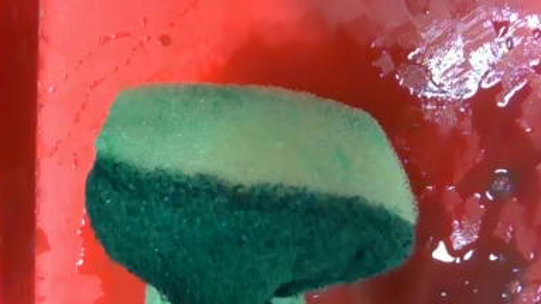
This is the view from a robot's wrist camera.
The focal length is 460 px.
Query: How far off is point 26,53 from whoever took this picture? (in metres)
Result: 0.131 m
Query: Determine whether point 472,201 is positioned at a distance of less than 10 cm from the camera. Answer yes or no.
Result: no
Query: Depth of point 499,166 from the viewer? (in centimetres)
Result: 20.1 cm
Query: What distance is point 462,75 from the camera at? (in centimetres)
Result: 17.7 cm
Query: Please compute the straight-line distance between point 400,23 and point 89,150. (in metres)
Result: 0.115 m
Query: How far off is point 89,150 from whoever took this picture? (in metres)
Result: 0.152 m
